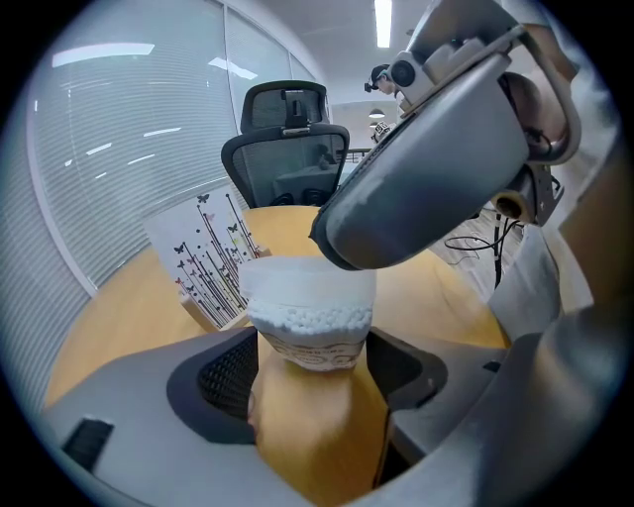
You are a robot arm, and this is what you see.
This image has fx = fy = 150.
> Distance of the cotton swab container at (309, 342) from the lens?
Looks like 2.7 inches.
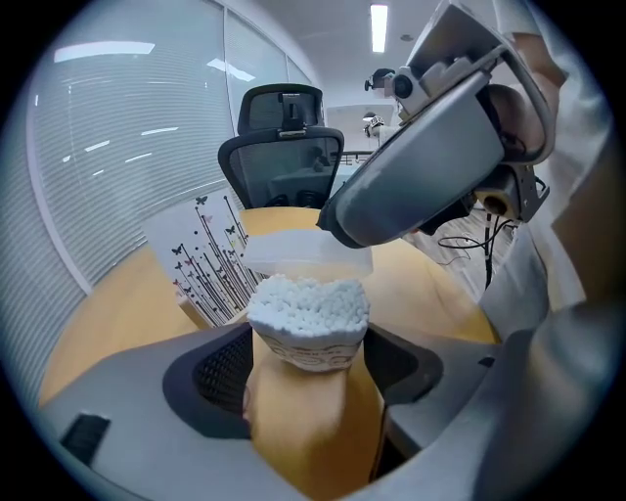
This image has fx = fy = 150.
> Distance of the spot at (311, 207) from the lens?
Looks like 29.4 inches.
